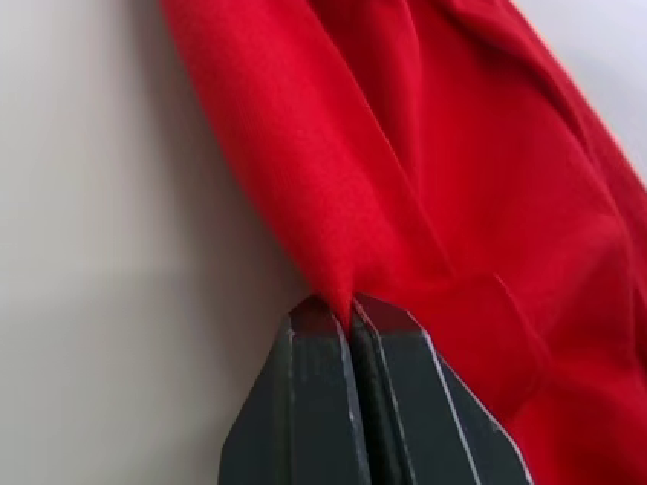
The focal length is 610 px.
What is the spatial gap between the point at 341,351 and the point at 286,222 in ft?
0.11

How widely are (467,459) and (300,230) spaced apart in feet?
0.15

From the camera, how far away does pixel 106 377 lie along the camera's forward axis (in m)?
0.09

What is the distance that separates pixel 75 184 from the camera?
10.6 centimetres

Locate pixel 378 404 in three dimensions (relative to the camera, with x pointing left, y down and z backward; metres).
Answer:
(-0.006, 0.018, -0.066)

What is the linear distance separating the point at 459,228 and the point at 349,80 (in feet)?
0.14

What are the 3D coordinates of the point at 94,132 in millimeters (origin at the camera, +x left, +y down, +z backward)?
(44, -21, -113)

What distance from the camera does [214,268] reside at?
10.9 cm

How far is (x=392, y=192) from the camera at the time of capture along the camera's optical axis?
121mm

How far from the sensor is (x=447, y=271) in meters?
0.12

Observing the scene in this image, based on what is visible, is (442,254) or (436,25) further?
(436,25)

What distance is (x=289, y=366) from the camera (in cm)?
6.9

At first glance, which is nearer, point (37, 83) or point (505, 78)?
point (37, 83)

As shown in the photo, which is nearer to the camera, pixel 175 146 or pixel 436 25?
pixel 175 146

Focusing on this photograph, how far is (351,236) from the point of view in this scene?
0.337 ft

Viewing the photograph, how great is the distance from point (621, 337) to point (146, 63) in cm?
12.4

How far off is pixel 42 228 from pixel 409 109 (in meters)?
0.09

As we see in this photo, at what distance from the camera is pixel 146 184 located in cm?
11.1

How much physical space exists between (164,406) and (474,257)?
0.07 metres

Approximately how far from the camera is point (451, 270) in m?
0.13

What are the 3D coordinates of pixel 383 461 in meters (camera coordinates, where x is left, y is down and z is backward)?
(-0.006, 0.023, -0.063)
